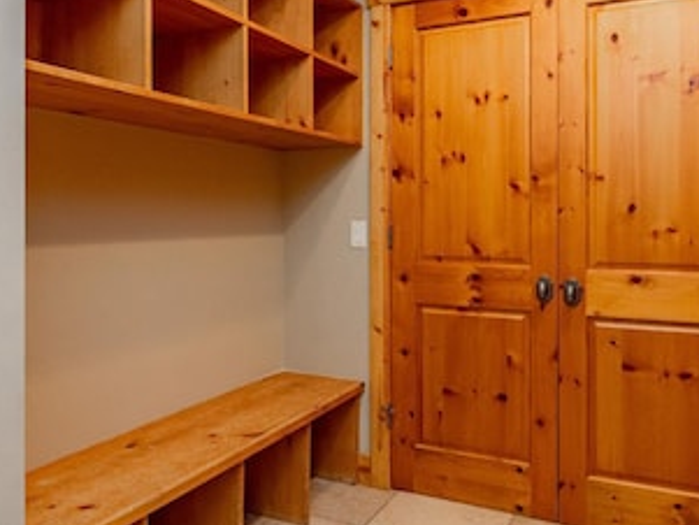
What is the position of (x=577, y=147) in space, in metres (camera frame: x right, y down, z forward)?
(0.91, -0.46, 2.13)

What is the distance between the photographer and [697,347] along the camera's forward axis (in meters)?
2.01

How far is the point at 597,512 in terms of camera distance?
2.20m

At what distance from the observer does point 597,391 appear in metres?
2.20

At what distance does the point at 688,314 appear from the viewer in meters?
2.01

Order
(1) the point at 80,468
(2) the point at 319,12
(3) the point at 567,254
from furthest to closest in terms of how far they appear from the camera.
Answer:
(2) the point at 319,12 > (3) the point at 567,254 > (1) the point at 80,468

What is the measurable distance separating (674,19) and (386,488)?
2.29 metres

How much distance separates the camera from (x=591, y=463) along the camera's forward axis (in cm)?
222

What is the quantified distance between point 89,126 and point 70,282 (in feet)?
1.63

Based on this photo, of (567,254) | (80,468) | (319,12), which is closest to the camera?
(80,468)

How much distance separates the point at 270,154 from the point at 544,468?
1.85 m

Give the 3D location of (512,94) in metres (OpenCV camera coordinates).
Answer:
(0.69, -0.71, 2.26)

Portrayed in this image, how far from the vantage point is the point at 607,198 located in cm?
211

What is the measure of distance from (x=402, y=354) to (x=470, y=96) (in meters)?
1.19

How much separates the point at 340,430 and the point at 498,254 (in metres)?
1.13

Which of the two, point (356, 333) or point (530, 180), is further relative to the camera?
point (356, 333)

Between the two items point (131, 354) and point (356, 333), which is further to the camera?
point (356, 333)

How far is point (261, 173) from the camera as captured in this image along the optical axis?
2.66m

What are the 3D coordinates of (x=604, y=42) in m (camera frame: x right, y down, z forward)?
(1.01, -0.86, 2.06)

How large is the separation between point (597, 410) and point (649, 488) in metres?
0.32

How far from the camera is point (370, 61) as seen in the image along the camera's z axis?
253 centimetres

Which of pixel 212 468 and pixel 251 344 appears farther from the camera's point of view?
pixel 251 344

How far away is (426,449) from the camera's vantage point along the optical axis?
101 inches
